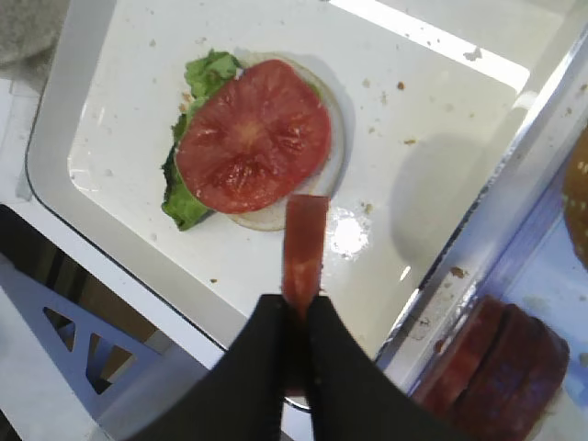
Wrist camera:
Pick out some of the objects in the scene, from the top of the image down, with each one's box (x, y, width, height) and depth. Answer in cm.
1. white tray: [28, 0, 560, 356]; 21.5 cm
2. green lettuce leaf: [162, 51, 78, 180]; 23.8 cm
3. white bread slice: [229, 52, 116, 179]; 22.7 cm
4. red tomato slice: [175, 60, 156, 153]; 22.0 cm
5. red tomato slice: [282, 195, 47, 123]; 12.1 cm
6. red tomato slice: [412, 297, 93, 120]; 16.5 cm

